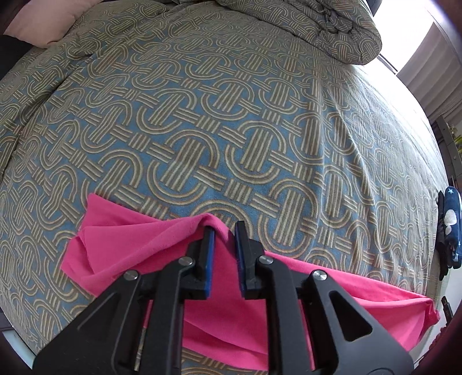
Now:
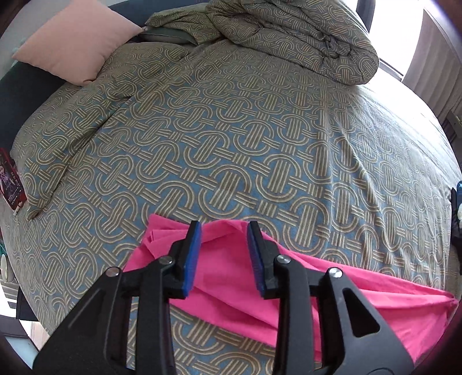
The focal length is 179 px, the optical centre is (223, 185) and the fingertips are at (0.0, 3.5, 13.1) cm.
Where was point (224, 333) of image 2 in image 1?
[184, 349]
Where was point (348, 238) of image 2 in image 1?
[337, 236]
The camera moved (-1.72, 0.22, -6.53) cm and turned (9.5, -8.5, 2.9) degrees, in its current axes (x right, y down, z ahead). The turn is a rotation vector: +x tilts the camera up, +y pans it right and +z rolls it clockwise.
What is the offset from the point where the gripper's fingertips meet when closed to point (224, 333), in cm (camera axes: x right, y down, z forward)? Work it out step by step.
In image 1: (184, 349)
Lens distortion: too large to triangulate
Estimated depth: about 15.4 cm
Right of the camera: about 0.1 cm
Down from the camera: about 17.2 cm
Offset = (right, down, depth) - fingertips = (0.1, 17.2, 15.4) - (0.0, 3.5, 13.1) = (0.1, 13.7, 2.3) cm
If I closed now, would that point be between the fingertips? no
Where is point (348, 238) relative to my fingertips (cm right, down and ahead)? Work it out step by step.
In image 1: (337, 236)
Lens distortion: too large to triangulate
Estimated depth: about 21.9 cm
Right of the camera: about 19.3 cm
Down from the camera: about 8.3 cm
Offset = (right, down, depth) - fingertips = (19.3, 8.3, 21.9) - (0.0, 3.5, 13.1) = (19.3, 4.8, 8.8) cm
If I closed now, would that point be between the fingertips? no
